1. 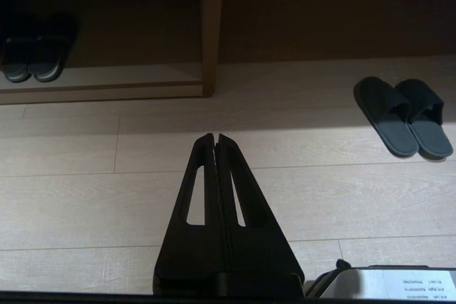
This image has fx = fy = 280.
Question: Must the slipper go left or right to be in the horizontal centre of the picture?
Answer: Left

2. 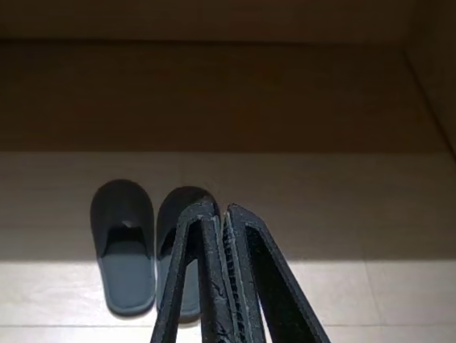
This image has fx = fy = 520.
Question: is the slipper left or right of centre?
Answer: Left

